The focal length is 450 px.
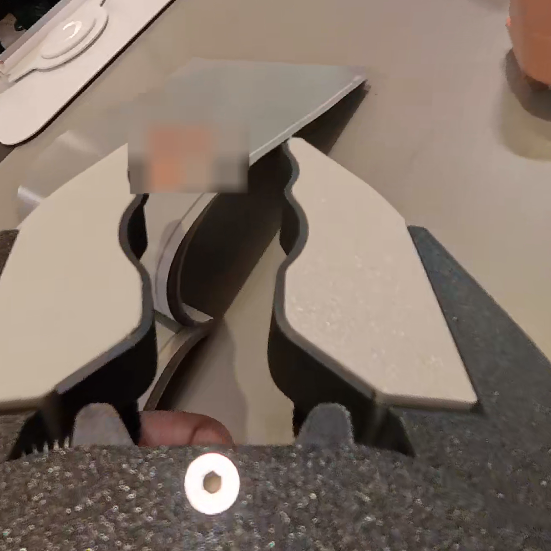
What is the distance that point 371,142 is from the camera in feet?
0.674

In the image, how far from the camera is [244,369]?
0.181 meters

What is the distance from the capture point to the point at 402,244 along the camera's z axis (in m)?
0.093

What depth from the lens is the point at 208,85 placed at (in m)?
0.246

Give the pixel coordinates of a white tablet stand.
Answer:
[81,44]

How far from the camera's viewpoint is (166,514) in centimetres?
5.3

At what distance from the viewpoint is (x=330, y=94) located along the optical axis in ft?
0.679

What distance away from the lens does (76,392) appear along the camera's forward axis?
2.61 inches

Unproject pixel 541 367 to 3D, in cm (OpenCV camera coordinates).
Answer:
(3.8, 1.1, 7.6)

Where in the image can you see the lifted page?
(260, 101)

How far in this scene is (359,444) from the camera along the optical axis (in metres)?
0.076

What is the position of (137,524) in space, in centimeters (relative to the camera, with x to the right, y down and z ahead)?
(-1.5, 2.5, 5.2)
